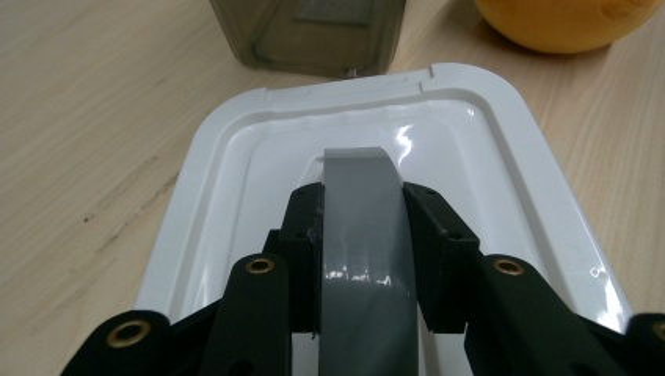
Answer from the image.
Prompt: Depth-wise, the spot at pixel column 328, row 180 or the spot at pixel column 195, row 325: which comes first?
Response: spot at pixel column 195, row 325

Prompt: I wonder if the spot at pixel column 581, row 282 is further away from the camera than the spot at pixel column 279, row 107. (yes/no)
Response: No.

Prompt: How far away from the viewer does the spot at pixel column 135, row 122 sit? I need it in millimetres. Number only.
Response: 242

